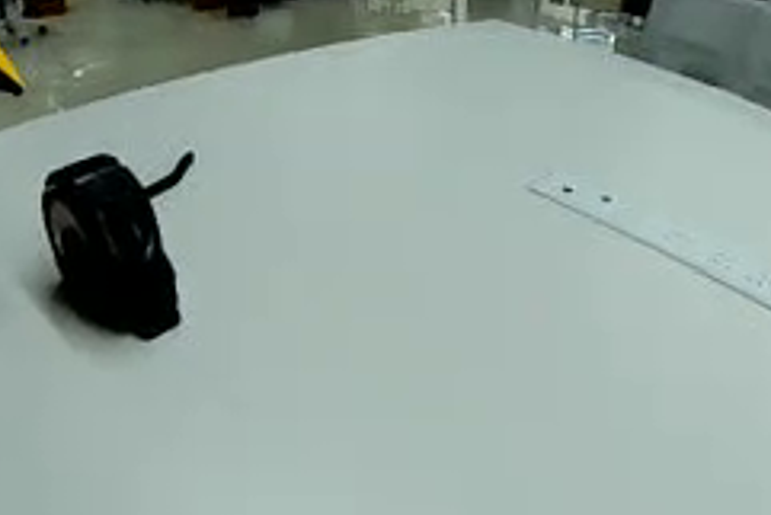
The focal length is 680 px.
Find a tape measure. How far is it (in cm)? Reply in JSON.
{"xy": [110, 241], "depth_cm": 35.5}
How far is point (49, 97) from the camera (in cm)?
296.4
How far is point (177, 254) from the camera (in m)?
0.451
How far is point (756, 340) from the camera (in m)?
0.376
